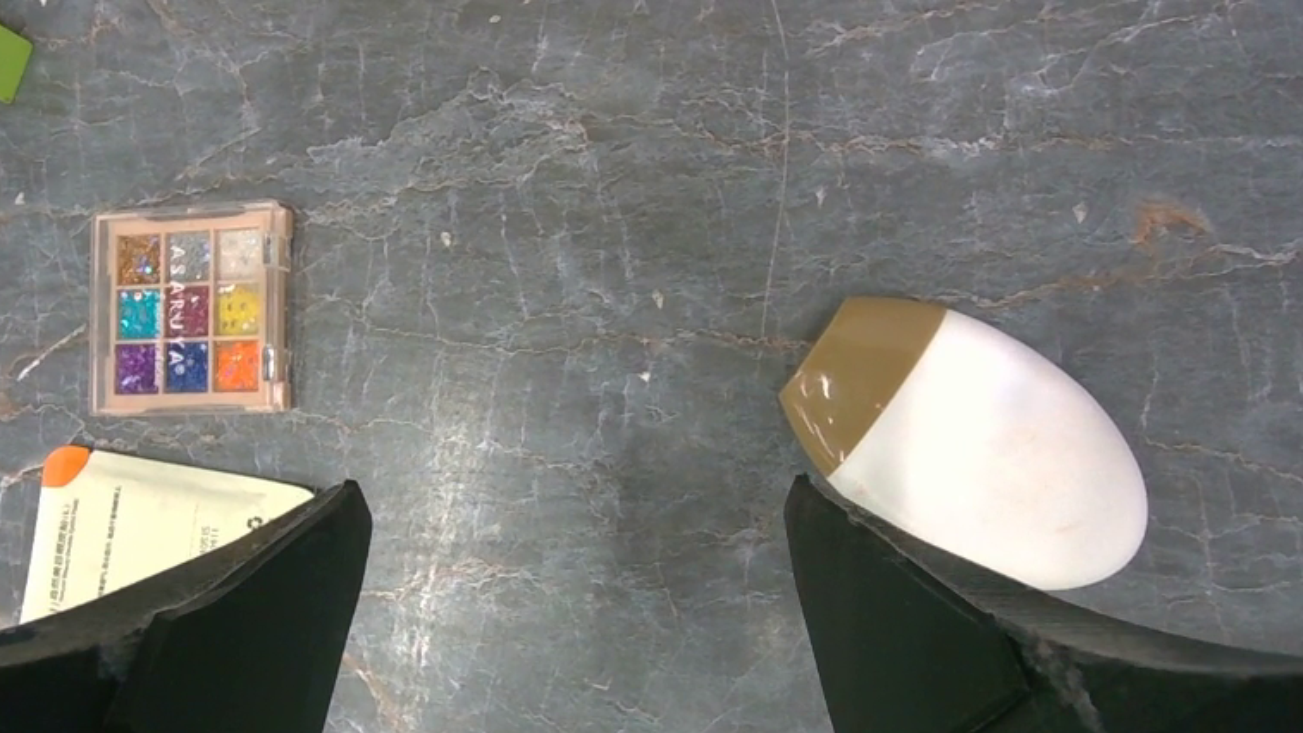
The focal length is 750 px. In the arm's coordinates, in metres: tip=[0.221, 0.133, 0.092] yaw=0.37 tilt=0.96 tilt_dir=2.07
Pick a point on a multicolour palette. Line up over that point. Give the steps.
Multicolour palette: at (188, 339)
Spot straight below the gripper: (626, 484)
Offset right in the image ≈ -0.150 m
Offset up in the image ≈ 0.048 m
Image right, in the arm's axes = (cos(yaw), sin(yaw)) = (cos(0.37), sin(0.37)) = (0.932, 0.362)
Image up, in the arm's axes = (-sin(yaw), cos(yaw)) = (-0.362, 0.932)
Move = offset right × image right + offset up × image up = -0.150 × (0.932, 0.362) + 0.048 × (-0.362, 0.932) = (-0.157, -0.010) m
Target = tip + move = (0.221, 0.133) + (-0.157, -0.010) = (0.064, 0.123) m
Length of the move = √((-0.157)² + (-0.010)²) = 0.157 m
Lined up before moving (within 0.02 m)? 0.157 ≥ 0.02, so no
